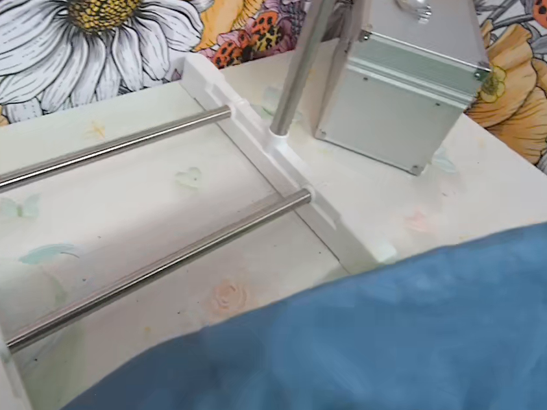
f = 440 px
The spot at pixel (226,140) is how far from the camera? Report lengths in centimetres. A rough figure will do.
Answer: 60 cm.
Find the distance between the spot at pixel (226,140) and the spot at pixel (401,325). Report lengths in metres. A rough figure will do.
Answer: 0.43 m.
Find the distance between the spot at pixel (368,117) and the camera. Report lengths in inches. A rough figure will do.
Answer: 24 in.
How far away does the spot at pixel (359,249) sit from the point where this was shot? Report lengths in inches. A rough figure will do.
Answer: 19 in.
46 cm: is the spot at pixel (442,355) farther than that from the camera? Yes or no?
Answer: No.
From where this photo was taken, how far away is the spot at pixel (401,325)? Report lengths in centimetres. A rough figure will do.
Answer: 21 cm.
